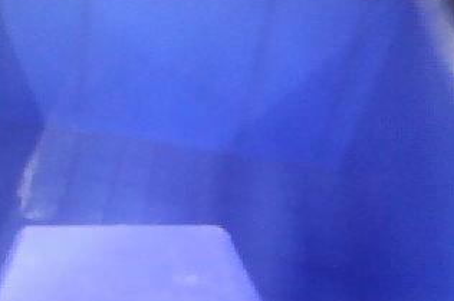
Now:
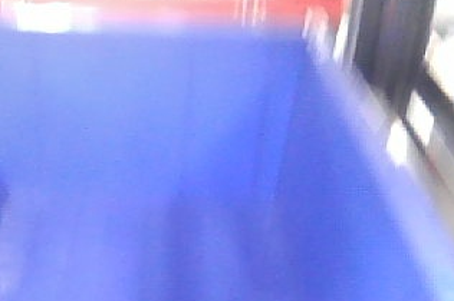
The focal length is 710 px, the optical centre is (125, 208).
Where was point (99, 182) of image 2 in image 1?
[145, 124]
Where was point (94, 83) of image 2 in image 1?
[152, 13]
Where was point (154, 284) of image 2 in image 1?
hidden
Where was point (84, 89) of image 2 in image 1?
[140, 19]
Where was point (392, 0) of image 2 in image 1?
out of view
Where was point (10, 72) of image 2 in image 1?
out of view
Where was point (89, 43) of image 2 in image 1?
out of view
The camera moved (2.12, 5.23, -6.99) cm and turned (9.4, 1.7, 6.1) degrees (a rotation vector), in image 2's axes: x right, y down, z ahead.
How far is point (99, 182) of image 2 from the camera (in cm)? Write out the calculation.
Match in image 1: (145, 124)
Lens distortion: small
Corrected for the turn = (145, 124) rotated by (-9.4, -1.7, -6.1) degrees = (121, 240)
Disparity in y = 240 - 182 = 58 px
Pixels from centre = 240 - 208 = 32 px
Depth = (focal length * move down - pixels from centre * move ahead) / disparity = (710 * 5.23 - 32 * (-6.99)) / 58 = (3713.3 - (-223.68)) / 58 = 3936.98 / 58 = 67.9 cm
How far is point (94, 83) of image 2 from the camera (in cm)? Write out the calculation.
Match in image 1: (152, 13)
Lens distortion: small
Corrected for the turn = (152, 13) rotated by (-9.4, -1.7, -6.1) degrees = (116, 133)
Disparity in y = 133 - 83 = 50 px
Pixels from centre = 133 - 208 = -75 px
Depth = (focal length * move down - pixels from centre * move ahead) / disparity = (710 * 5.23 - (-75) * (-6.99)) / 50 = (3713.3 - 524.25) / 50 = 3189.05 / 50 = 63.8 cm
